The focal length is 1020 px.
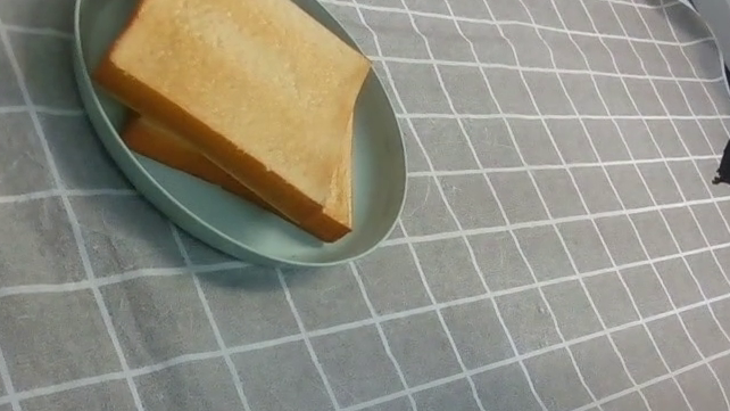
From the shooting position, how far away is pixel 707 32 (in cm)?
108.3

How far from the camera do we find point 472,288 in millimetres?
599

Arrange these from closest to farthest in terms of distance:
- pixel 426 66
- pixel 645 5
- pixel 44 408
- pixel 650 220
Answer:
pixel 44 408, pixel 426 66, pixel 650 220, pixel 645 5

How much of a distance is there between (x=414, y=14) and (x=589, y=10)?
295mm

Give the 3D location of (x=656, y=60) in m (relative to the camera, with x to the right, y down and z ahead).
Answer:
(0.284, -0.140, 1.011)

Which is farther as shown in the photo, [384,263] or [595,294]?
[595,294]

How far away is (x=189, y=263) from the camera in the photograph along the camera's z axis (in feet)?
1.470

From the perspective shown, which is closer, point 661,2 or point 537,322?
point 537,322

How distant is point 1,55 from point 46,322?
0.384 ft

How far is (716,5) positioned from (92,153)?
0.798 m

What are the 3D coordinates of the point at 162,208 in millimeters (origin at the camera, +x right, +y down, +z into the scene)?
(-86, 2, 440)

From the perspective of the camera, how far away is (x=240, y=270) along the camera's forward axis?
0.468 m

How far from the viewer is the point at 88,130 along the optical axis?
0.442 meters

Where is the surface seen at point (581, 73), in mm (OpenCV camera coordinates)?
(181, -110, 864)

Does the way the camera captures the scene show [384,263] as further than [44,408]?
Yes

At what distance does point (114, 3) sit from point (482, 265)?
0.263m

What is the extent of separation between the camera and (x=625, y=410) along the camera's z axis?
66.0cm

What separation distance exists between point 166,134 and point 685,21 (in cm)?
80.7

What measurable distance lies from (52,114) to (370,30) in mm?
266

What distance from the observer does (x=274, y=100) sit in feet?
1.558

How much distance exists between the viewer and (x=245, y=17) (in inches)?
19.16

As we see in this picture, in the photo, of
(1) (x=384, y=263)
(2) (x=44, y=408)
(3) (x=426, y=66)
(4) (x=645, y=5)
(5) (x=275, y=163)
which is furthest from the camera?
(4) (x=645, y=5)

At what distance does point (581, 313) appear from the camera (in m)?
0.677
